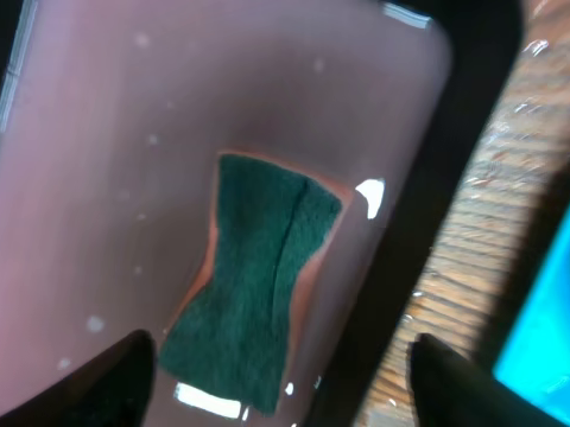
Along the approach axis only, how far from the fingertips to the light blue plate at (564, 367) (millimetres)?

47 millimetres.

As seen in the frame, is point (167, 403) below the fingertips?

Yes.

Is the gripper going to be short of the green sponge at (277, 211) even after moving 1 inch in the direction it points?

Yes.

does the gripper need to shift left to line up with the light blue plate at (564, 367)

No.

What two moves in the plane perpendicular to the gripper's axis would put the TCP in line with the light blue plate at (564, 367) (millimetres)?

121 millimetres to the right / 57 millimetres down.

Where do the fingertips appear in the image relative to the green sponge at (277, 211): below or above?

Below.

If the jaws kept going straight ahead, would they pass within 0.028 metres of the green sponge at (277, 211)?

Yes.

